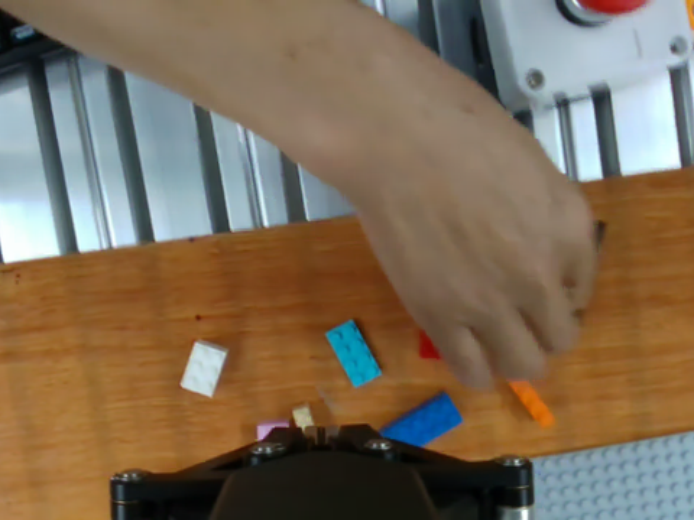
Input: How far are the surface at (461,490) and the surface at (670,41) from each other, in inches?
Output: 8.5
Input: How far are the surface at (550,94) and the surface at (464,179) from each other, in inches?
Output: 2.6
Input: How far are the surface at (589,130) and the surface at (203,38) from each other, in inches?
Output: 8.4
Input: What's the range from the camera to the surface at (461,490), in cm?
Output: 12.6
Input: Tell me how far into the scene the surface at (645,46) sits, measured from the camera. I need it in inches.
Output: 10.4
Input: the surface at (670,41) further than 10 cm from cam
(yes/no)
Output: Yes.
